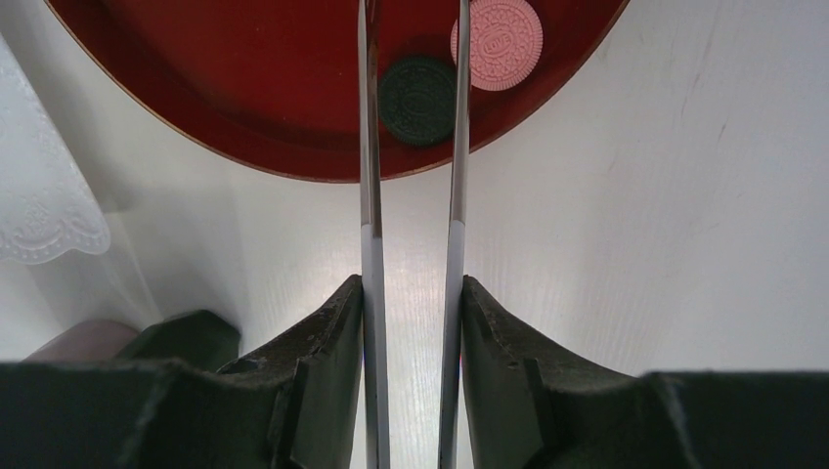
What is the fingertip distance to the pink biscuit? Round it.
Answer: It's 13 cm.
left or right of the jaws: the dark red tray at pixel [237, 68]
Answer: Left, that's it.
By how much should the gripper move forward to bring its tips level with the dark red tray? Round it.
Answer: 14 cm along the approach axis.
